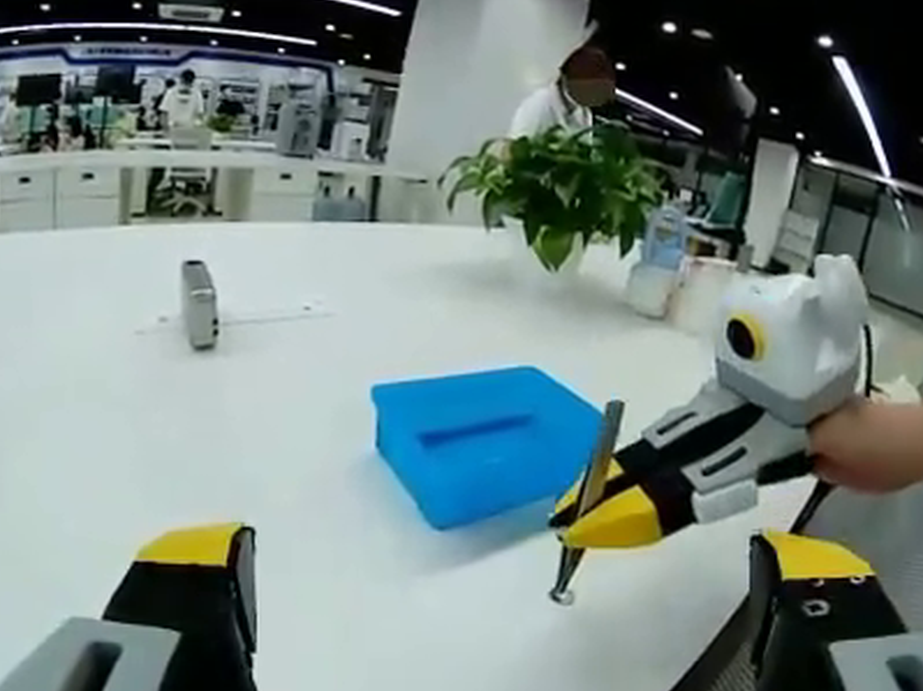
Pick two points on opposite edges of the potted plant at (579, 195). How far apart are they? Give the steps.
Physical size ≈ 33.6 cm
Edges: (483, 213), (660, 180)
Size in pixels = √((660 - 483)² + (213 - 180)²) = 180 px
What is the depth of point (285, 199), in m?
2.577
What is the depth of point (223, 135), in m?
4.514
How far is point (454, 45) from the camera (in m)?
3.148
